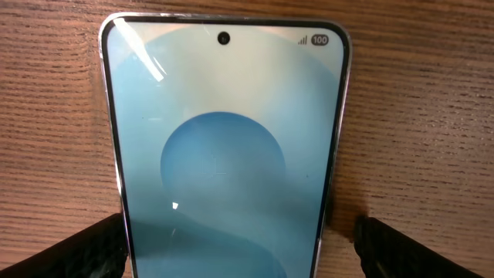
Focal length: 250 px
Across and up/down, how far is the phone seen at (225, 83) from where the TCP is pointing? 0.006 metres left, 0.054 metres up.
Along the gripper's forward direction, how far do the fingertips have left to the phone? 0.006 metres.
